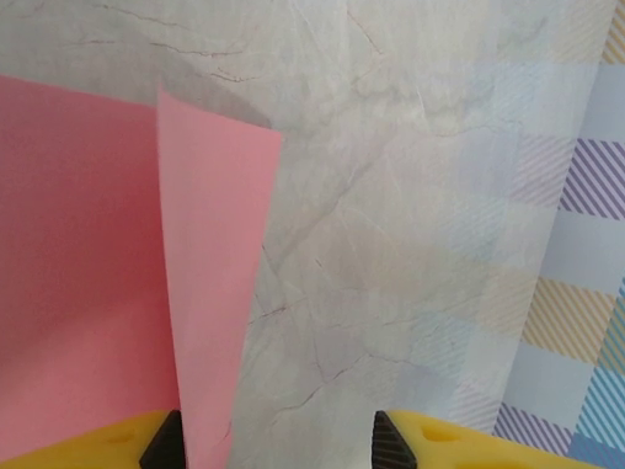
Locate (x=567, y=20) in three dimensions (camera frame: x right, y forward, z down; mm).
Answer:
(196, 393, -165)

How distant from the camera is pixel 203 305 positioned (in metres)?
0.136

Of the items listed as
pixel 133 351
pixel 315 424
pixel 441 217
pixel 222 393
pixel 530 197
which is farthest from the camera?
pixel 530 197

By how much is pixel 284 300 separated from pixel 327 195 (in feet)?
0.136

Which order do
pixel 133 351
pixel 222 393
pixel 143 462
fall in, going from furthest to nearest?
pixel 222 393 → pixel 133 351 → pixel 143 462

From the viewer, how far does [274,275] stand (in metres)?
0.164

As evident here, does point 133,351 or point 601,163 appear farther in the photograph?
point 601,163

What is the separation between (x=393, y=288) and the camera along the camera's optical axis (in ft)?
0.806

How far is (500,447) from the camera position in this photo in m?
0.073

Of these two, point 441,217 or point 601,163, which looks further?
point 601,163

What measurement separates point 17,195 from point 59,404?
0.050 m

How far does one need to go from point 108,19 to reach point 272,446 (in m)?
0.160

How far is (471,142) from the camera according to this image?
0.937ft

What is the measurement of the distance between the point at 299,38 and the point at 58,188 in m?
0.085

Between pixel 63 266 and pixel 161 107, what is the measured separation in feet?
0.140

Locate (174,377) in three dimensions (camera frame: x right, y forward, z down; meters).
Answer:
(-0.040, 0.135, 0.041)

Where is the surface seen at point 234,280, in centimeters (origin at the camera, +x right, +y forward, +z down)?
(-2.4, 14.6, 1.4)

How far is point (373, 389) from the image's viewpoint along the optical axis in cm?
25.8

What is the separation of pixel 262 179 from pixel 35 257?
0.070m

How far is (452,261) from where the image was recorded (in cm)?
30.9

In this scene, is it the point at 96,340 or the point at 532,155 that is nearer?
the point at 96,340

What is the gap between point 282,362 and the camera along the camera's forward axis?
0.591 feet

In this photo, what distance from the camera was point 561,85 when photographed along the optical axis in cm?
43.2
